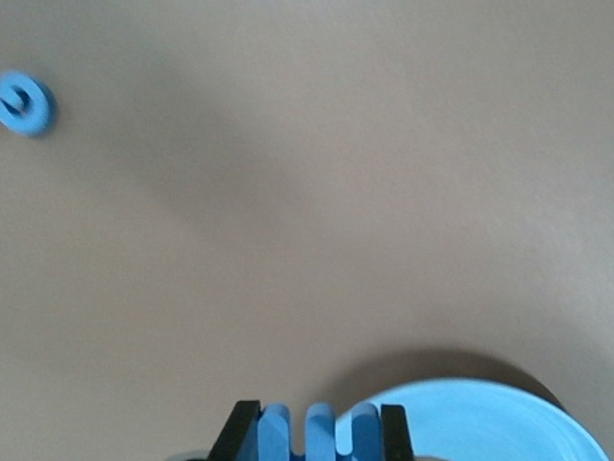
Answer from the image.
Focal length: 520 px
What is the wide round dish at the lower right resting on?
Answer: a greyish-beige surface
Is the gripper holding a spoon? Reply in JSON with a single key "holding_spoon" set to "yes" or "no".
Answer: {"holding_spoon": "no"}
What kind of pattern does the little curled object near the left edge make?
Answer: It curls inward like a spiral.
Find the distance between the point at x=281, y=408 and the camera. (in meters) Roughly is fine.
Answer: 0.16 metres
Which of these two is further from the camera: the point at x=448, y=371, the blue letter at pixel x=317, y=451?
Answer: the point at x=448, y=371
